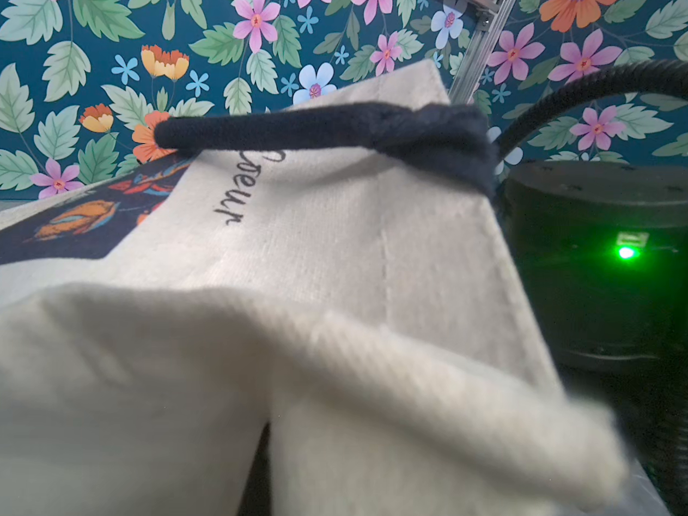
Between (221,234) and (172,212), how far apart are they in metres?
0.021

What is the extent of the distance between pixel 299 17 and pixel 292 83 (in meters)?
0.087

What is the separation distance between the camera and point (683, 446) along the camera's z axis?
0.139 meters

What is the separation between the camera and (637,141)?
2.020ft

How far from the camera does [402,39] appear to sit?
63.7 cm

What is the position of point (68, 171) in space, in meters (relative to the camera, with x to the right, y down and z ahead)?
(-0.361, -0.106, 0.424)

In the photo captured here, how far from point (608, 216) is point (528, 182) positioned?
0.078ft

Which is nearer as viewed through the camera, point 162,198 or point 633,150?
point 162,198

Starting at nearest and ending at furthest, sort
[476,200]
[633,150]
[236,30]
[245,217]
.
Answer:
1. [476,200]
2. [245,217]
3. [236,30]
4. [633,150]

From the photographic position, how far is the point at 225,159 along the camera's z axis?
0.128m

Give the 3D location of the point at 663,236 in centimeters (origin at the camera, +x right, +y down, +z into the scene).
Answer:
(9.7, -0.7, 12.9)

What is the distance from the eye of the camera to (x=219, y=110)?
1.666ft

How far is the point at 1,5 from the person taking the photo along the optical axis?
0.314 metres

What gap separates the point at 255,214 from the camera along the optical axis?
0.106 m

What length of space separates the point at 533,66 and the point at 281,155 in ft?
2.423

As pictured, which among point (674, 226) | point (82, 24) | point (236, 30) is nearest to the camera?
point (674, 226)

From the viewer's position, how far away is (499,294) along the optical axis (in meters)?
0.065

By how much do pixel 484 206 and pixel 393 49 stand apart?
0.655 metres

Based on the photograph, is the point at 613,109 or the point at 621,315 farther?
the point at 613,109

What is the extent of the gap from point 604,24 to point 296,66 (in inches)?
19.29

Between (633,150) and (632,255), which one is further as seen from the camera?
(633,150)

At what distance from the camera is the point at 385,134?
88 mm

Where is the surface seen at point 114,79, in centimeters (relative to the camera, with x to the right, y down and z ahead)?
(-28.9, -21.0, 40.8)
